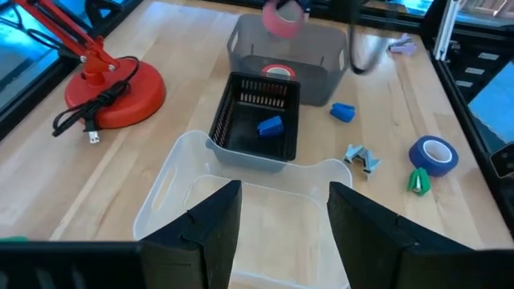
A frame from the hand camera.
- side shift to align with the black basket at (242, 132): Left: 38 millimeters
